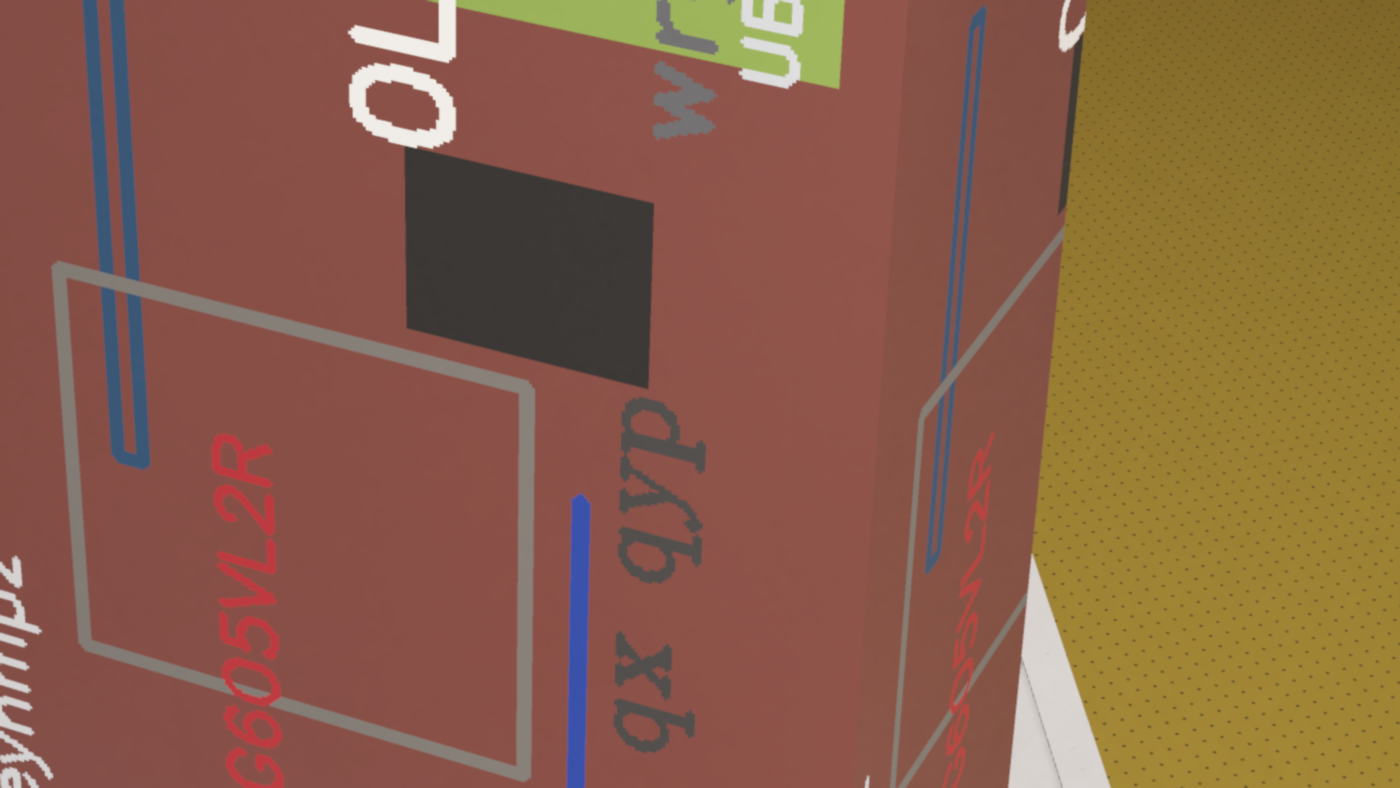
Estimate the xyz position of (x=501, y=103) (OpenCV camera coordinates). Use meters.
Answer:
(-0.021, -0.030, 0.346)

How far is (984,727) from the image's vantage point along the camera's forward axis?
16.50 inches

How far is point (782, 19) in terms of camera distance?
32.8cm

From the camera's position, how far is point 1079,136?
3.568 m

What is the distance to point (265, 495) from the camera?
385mm

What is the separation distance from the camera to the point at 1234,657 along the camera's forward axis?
2729 millimetres

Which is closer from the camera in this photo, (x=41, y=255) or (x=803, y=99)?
(x=803, y=99)

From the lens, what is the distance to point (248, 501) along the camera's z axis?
1.267 feet

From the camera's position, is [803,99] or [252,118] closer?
[803,99]

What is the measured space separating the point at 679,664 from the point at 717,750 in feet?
0.037

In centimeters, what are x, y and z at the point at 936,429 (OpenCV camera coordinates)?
(2.6, 0.4, 36.6)

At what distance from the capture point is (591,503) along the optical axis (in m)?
0.365

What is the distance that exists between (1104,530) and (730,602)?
8.370 feet

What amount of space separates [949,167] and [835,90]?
0.076 ft

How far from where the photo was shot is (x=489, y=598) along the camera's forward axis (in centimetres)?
37.8

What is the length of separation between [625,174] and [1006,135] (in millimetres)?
46

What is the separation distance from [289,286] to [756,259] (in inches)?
2.27

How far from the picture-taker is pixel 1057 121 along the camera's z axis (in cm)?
38.3

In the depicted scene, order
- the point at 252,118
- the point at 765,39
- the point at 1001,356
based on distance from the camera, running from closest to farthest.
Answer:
the point at 765,39 → the point at 252,118 → the point at 1001,356

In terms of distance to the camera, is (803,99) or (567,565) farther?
(567,565)

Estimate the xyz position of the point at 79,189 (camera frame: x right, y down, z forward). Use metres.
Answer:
(-0.070, -0.023, 0.375)

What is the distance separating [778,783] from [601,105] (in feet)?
0.268

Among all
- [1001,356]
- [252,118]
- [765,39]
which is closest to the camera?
[765,39]
